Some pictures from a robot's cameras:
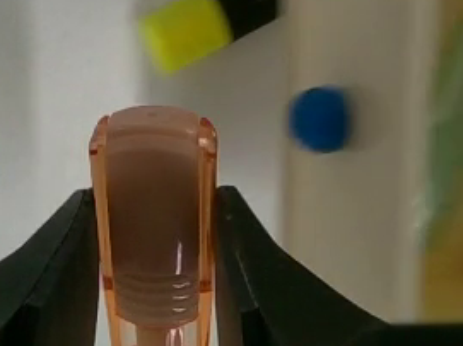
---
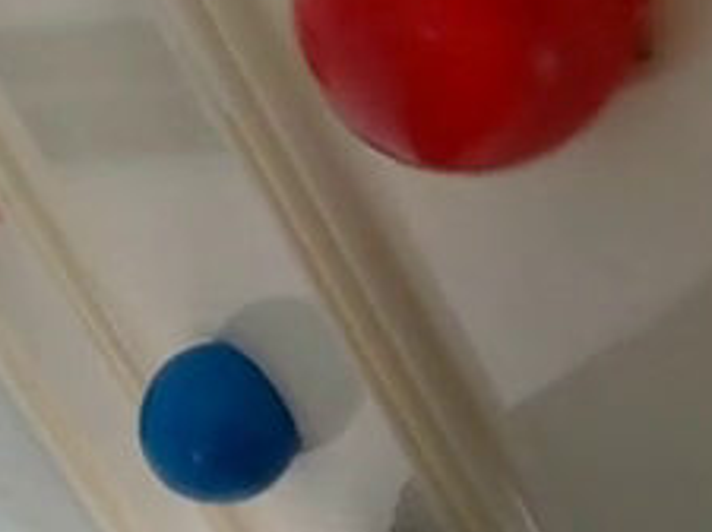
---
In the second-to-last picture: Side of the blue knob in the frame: right.
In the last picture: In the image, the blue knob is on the left.
